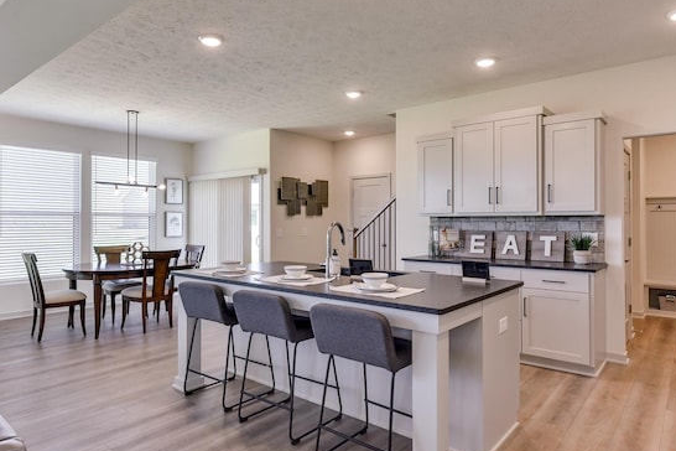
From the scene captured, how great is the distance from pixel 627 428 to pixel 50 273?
22.3ft

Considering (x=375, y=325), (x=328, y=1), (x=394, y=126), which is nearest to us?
(x=375, y=325)

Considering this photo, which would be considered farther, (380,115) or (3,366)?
(380,115)

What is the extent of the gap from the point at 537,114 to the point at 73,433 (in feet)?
14.2

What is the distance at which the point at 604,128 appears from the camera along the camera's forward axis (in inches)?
157

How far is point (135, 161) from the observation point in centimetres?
697

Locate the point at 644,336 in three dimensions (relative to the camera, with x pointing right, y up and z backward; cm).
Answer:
(329, -119, -474)

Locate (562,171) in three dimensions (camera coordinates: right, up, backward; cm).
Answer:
(203, 49, -395)

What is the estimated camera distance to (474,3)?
9.12 ft

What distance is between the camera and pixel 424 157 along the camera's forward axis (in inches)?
192

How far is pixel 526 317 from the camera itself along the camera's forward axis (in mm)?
3886

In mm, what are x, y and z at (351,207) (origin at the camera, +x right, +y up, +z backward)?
(222, 308, -7465)

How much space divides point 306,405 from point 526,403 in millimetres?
1546

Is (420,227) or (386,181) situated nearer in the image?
(420,227)

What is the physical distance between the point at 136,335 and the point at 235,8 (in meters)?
3.74

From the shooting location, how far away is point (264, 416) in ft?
9.51

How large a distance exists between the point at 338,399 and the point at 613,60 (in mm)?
3611

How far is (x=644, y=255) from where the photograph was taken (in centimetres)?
579

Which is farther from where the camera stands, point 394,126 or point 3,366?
point 394,126

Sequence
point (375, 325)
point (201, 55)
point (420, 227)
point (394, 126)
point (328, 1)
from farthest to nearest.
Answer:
1. point (394, 126)
2. point (420, 227)
3. point (201, 55)
4. point (328, 1)
5. point (375, 325)

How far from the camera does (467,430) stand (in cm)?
239

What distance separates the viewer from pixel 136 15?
2929 mm

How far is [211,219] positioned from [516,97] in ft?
16.5
